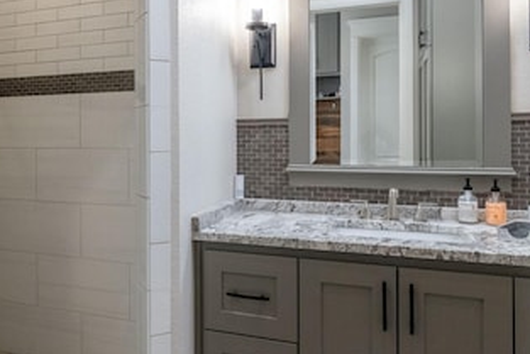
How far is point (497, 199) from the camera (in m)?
1.876
